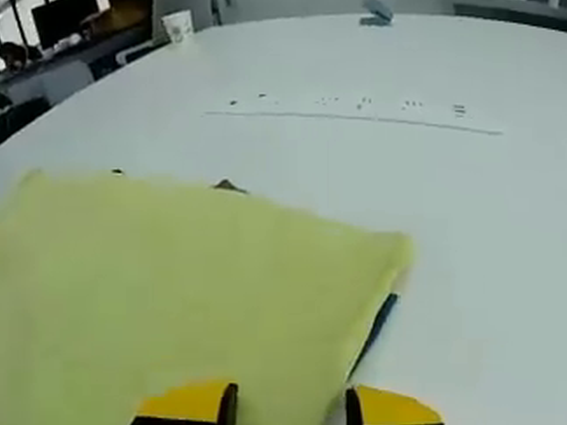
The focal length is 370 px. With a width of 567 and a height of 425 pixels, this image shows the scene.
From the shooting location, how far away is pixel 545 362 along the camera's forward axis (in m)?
0.12

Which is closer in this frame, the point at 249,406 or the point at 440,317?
the point at 249,406

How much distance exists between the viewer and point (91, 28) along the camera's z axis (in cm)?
186.4

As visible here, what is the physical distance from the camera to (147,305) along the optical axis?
0.17m

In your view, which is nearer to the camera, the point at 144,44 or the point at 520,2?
the point at 520,2

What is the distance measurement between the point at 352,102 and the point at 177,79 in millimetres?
319

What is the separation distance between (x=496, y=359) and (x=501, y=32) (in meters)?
0.68

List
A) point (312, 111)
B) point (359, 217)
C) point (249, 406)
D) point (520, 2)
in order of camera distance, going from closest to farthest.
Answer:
1. point (249, 406)
2. point (359, 217)
3. point (312, 111)
4. point (520, 2)

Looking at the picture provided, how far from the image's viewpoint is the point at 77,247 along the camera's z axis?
8.67 inches

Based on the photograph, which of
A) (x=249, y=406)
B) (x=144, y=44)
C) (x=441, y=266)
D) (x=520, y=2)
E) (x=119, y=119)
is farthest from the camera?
(x=144, y=44)

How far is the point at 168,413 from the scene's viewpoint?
8.4cm

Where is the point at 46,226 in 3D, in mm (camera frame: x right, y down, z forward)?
(-186, 10, 247)

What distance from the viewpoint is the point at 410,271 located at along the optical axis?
0.560ft

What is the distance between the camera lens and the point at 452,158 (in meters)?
0.24

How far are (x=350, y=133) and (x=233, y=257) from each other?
0.515 feet

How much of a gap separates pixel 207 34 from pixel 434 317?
963 mm

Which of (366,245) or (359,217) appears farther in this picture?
(359,217)

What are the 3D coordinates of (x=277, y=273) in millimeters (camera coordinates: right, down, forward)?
(-3, 29, 171)

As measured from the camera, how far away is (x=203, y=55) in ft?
2.17

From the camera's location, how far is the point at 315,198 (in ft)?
0.76

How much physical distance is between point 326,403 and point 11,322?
191mm

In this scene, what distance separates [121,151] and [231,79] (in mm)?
195

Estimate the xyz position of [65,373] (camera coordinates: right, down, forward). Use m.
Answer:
(-0.105, 0.077, 0.144)
